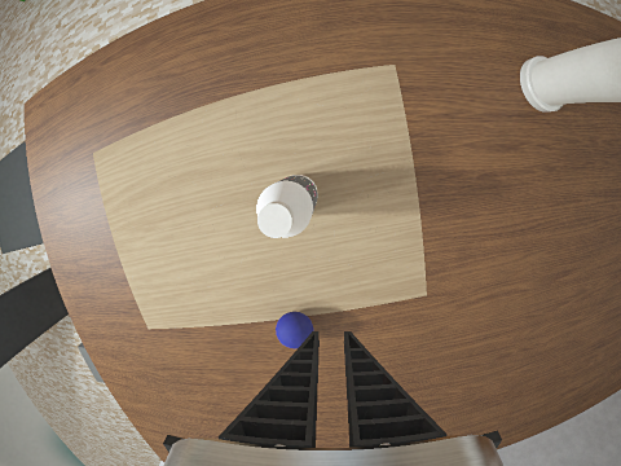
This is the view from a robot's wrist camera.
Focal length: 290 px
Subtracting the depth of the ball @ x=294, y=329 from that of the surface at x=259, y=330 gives 0.066 m.
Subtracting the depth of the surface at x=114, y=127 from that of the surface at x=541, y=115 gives -0.062 m.
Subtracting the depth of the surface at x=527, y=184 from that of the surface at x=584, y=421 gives 0.106 m.
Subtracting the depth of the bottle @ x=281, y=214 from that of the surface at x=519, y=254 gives 0.145 m.
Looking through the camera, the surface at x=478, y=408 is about 0.484 m away.
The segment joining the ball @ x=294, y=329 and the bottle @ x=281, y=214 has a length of 0.213 m.
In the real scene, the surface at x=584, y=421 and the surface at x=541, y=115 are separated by 0.916 m, point to point.
